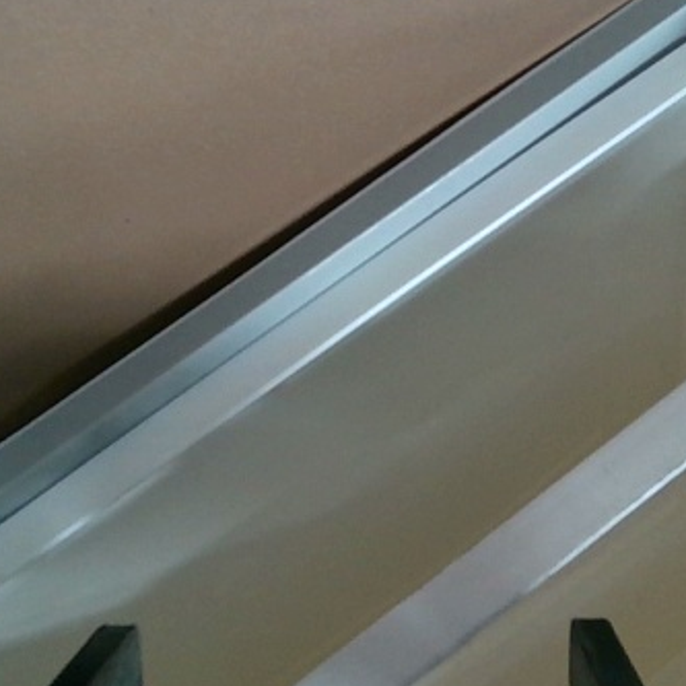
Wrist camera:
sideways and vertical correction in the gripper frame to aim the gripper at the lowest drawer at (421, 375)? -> Move the gripper 1.4cm right and 5.1cm up.
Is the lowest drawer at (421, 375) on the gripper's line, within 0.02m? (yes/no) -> no
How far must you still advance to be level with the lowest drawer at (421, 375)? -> 3.5cm more.
